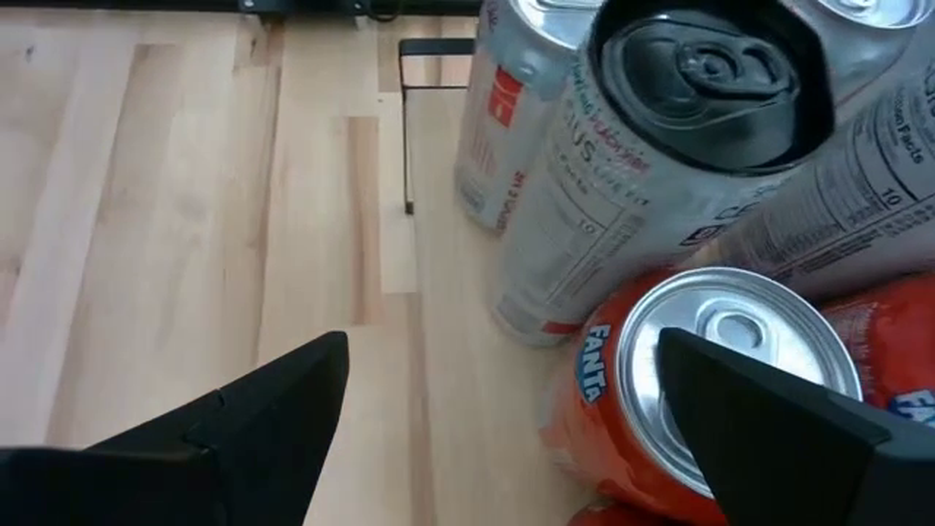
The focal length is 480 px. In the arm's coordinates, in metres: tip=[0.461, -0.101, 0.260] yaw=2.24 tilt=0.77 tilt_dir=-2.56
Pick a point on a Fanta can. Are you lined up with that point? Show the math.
Fanta can: at (599, 417)
Spot straight below the gripper: (467, 409)
Error right in the image ≈ 0.023 m
Error up in the image ≈ -0.014 m
Image right, in the arm's axes = (cos(yaw), sin(yaw)) = (cos(2.24), sin(2.24)) = (-0.620, 0.784)
Image up, in the arm's axes = (-sin(yaw), cos(yaw)) = (-0.784, -0.620)
Move = error right × image right + error up × image up = 0.023 × (-0.620, 0.784) + (-0.014) × (-0.784, -0.620) = (-0.003, 0.027) m
New position = tip + move = (0.461, -0.101) + (-0.003, 0.027) = (0.458, -0.074) m
Distance to move = √((-0.003)² + 0.027²) = 0.027 m
Lined up (within 0.02 m)? 0.027 ≥ 0.02, so no
